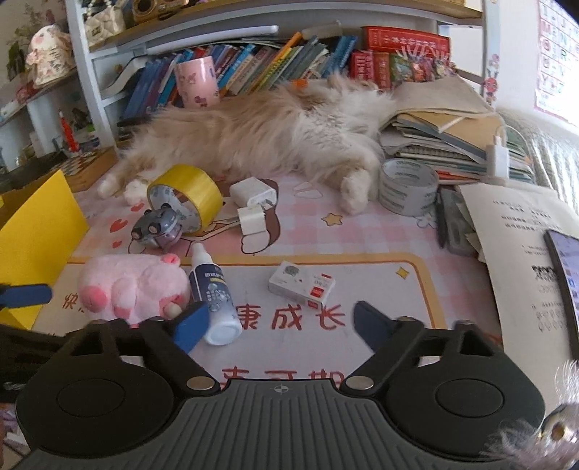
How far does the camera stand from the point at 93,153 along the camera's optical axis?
0.559 metres

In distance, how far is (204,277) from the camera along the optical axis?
0.231 meters

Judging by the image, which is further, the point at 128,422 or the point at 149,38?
the point at 149,38

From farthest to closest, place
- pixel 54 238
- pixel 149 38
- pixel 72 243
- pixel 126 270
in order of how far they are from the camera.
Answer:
pixel 149 38 → pixel 72 243 → pixel 54 238 → pixel 126 270

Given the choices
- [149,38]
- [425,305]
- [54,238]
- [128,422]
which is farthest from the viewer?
[149,38]

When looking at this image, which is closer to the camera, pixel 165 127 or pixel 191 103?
pixel 165 127

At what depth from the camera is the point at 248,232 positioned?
0.316 m

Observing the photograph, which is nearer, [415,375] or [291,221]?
[415,375]

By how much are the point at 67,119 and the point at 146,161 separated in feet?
2.455

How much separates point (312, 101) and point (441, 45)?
397 millimetres

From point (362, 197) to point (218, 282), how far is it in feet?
0.656

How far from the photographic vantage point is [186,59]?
516mm

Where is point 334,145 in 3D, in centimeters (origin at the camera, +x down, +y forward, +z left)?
(-13.6, 36.8, -8.0)

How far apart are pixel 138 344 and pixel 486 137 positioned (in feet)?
1.532

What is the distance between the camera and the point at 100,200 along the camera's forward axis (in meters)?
0.445

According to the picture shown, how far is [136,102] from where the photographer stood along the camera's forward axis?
1.945ft

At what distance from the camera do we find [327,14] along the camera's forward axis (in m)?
0.479

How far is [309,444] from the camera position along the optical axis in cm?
3.9

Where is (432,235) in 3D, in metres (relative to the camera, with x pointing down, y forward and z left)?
(-0.006, 0.289, -0.184)

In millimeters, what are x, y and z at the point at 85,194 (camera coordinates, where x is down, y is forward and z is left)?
(-102, 480, 427)

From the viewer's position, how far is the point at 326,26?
486 millimetres

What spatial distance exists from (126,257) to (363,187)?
27.8 cm

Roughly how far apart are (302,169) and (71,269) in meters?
0.380
